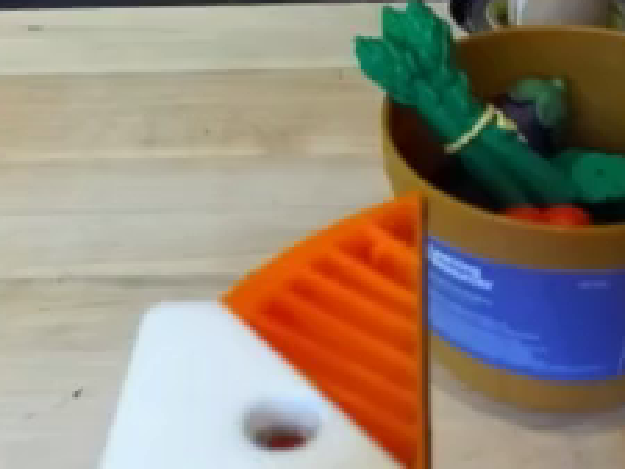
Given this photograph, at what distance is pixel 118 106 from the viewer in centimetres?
68.7

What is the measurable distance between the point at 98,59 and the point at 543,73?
1.233 ft

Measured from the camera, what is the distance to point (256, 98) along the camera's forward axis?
0.68 meters

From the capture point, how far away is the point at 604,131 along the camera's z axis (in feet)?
1.57

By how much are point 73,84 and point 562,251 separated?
17.19 inches

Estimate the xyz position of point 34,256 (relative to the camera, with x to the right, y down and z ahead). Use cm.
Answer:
(-15.0, 1.1, 57.6)

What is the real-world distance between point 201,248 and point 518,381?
7.95 inches

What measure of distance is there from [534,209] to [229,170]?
0.812 feet

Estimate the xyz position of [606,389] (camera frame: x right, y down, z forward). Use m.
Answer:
(0.132, 0.070, 0.449)

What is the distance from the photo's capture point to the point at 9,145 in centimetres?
66.1

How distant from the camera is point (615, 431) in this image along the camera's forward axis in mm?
451

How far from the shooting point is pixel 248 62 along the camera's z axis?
2.365ft

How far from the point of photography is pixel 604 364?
1.422 feet

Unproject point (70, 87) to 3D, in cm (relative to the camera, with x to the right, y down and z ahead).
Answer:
(-16.4, -10.2, 71.0)

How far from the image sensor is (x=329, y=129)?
64.9cm

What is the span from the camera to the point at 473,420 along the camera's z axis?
0.46 metres
